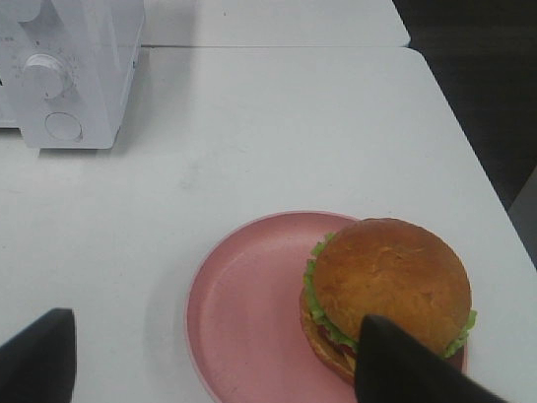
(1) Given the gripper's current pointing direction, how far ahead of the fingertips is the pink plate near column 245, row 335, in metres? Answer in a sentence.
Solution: To be level with the pink plate near column 245, row 335, the gripper must still advance 0.226 m.
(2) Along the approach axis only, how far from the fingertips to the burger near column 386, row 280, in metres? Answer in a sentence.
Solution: Along the gripper's pointing direction, the burger near column 386, row 280 lies ahead of the fingertips by 0.170 m.
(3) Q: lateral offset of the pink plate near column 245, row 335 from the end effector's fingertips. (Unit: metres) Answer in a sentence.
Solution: To line the gripper up with the pink plate near column 245, row 335, it needs to move 0.024 m right.
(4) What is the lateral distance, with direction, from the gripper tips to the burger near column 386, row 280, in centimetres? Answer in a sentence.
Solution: The side-to-side move that centers the gripper on the burger near column 386, row 280 is 10.6 cm right.
